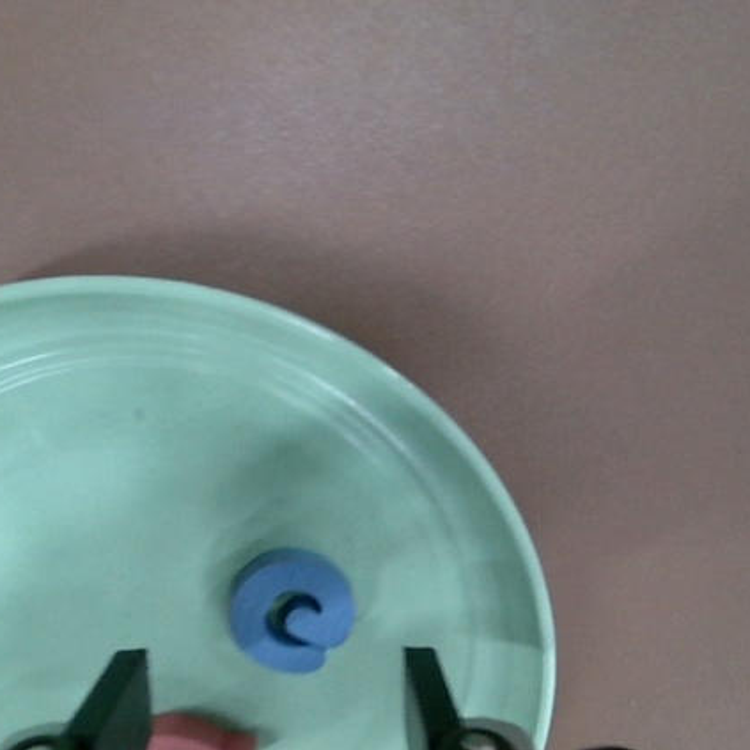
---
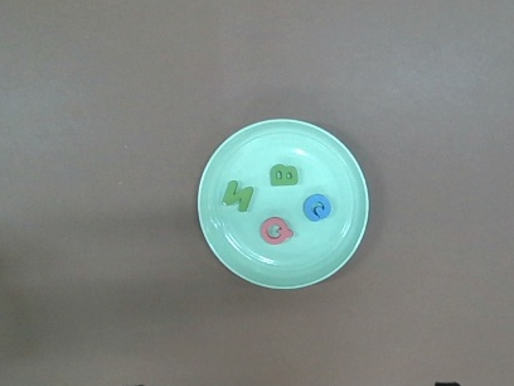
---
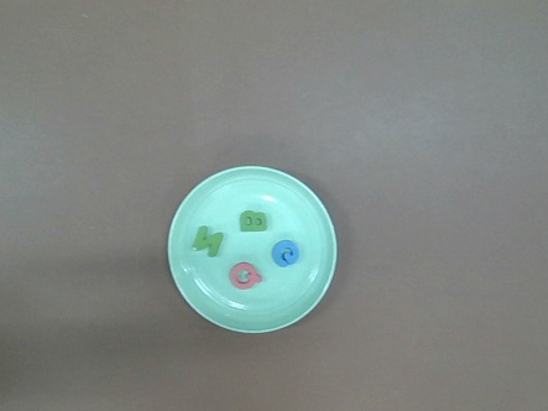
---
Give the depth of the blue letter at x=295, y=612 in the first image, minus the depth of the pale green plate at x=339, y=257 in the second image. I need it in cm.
-40.5
